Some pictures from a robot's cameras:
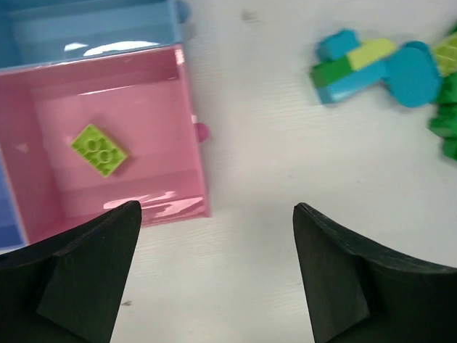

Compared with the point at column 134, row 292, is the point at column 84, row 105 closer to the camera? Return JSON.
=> {"answer": true}
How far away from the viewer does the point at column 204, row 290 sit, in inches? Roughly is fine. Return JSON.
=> {"answer_in": 14}
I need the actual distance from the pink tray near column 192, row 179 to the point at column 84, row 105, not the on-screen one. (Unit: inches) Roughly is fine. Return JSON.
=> {"answer_in": 5}
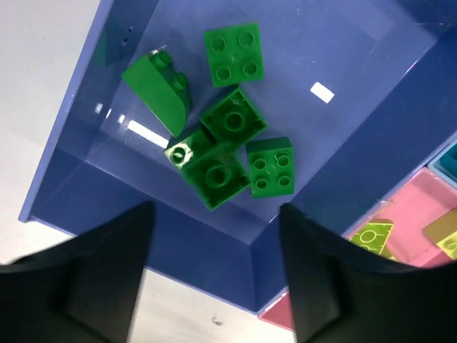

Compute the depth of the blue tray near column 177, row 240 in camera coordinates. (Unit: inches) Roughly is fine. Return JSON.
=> {"answer_in": 8}
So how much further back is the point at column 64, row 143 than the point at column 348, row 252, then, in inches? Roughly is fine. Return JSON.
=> {"answer_in": 2}
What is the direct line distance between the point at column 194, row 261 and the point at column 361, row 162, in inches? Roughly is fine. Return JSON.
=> {"answer_in": 5}
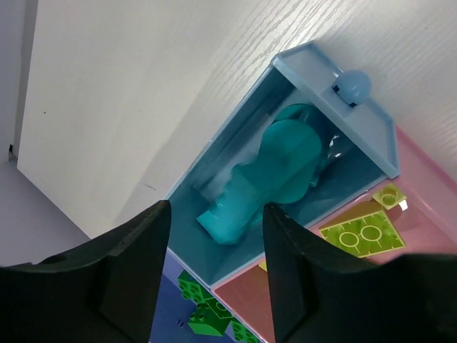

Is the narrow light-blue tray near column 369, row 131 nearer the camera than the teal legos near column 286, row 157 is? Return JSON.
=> {"answer": true}
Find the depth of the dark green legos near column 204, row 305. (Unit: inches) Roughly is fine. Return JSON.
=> {"answer_in": 13}
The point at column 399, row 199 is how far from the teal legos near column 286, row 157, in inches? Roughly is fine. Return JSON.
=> {"answer_in": 3}
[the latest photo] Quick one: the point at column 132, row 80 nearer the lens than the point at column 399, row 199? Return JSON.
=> {"answer": false}
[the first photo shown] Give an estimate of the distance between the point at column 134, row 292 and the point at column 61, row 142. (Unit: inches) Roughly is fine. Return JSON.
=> {"answer_in": 8}
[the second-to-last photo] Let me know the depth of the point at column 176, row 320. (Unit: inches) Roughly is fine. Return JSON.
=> {"answer_in": 13}
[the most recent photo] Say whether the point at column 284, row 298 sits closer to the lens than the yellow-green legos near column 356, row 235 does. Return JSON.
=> {"answer": true}
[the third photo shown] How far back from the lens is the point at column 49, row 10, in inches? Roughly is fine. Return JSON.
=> {"answer_in": 10}
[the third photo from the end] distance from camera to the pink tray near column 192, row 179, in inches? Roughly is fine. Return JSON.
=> {"answer_in": 12}
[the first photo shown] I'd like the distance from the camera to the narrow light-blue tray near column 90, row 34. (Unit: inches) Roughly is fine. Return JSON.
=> {"answer_in": 11}
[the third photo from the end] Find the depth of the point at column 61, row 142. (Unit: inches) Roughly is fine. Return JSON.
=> {"answer_in": 12}
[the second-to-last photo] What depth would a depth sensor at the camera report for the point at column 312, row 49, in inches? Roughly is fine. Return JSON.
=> {"answer_in": 7}
